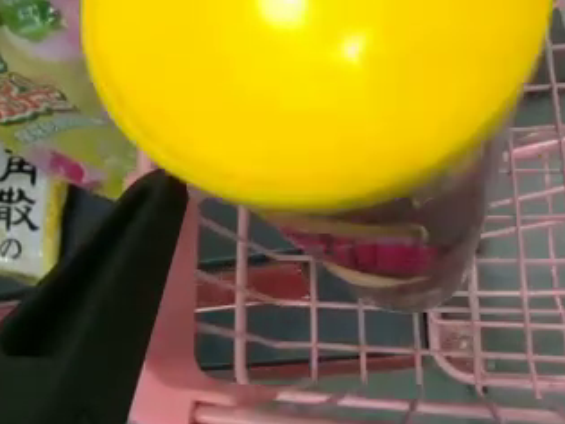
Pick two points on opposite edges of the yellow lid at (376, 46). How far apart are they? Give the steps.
Physical span ≈ 6.5 cm
Edges: (85, 46), (542, 46)
Span in pixels = 542 - 85 = 457 px
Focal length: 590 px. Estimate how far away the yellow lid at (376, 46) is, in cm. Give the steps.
Depth = focal length × physical span / span in pixels = 590 × 6.5 / 457 = 8.4 cm
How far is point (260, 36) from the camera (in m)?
0.08
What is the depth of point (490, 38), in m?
0.08
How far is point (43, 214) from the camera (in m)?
0.46
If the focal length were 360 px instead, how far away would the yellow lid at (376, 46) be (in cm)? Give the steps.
Depth = focal length × physical span / span in pixels = 360 × 6.5 / 457 = 5.1 cm
